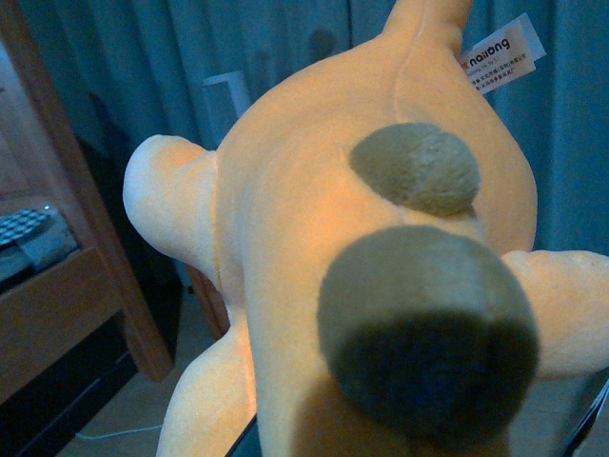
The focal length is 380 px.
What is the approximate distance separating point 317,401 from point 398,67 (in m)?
0.113

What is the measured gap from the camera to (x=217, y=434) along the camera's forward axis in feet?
0.317

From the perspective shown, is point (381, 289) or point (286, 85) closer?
point (381, 289)

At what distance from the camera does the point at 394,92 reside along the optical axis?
0.114m

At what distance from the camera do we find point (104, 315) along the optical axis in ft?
2.631

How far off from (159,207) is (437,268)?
0.323 feet

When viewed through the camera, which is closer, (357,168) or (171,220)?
(357,168)

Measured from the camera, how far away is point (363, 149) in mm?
66

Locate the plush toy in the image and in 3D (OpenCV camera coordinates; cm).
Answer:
(313, 220), at (0.2, -0.2, 6.5)

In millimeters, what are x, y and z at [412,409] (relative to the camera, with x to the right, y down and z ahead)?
(15, 25, 53)

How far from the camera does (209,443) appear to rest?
0.096 meters

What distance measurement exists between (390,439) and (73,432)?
110.0 centimetres

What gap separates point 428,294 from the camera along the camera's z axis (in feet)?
0.166

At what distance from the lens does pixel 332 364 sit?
55 millimetres

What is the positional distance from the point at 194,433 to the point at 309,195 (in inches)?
2.88

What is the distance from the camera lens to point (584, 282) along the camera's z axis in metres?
0.096

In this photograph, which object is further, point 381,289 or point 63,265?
point 63,265

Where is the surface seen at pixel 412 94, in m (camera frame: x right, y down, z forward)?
(0.033, -0.043, 0.117)
